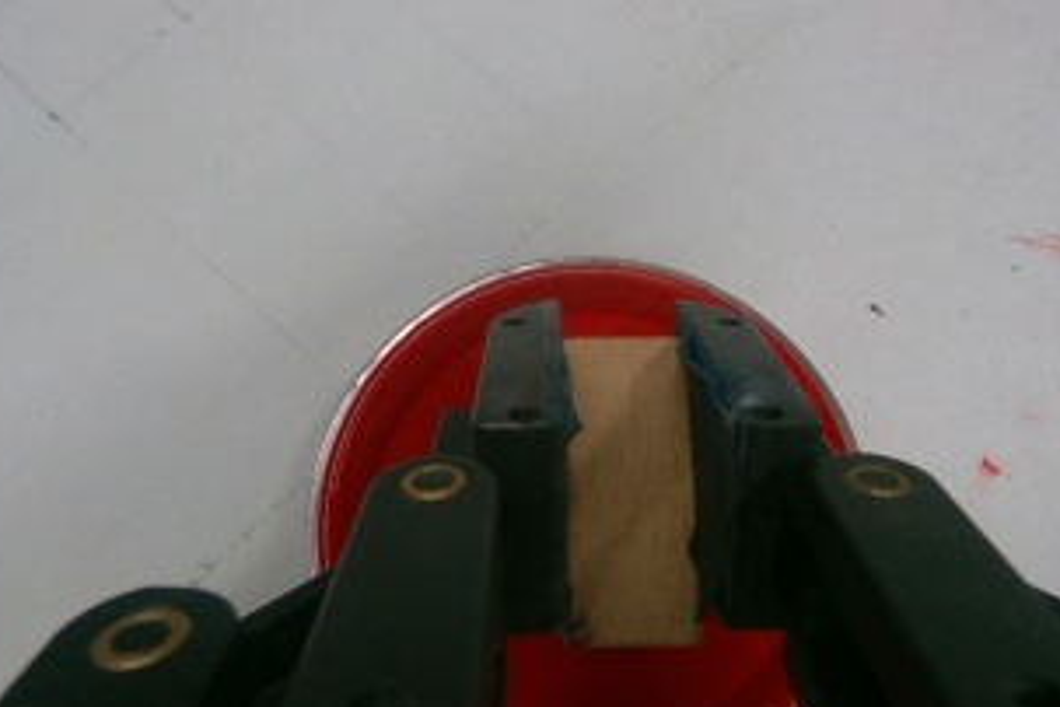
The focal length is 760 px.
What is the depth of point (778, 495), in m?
0.079
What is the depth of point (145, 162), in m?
0.135
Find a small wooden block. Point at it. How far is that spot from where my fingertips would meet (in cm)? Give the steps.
Where the fingertips would meet: at (611, 387), depth: about 10.8 cm
Small wooden block: at (631, 505), depth: about 9.3 cm
Ahead = object depth - fingertip depth = 9.3 - 10.8 = -1.5 cm
Right of the fingertips: about 0.2 cm
Down from the fingertips: about 1.5 cm
Total distance = sqrt(ahead^2 + right^2 + down^2) = sqrt((-1.5)^2 + 0.2^2 + 1.5^2) = 2.1 cm
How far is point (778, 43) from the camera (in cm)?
14.3
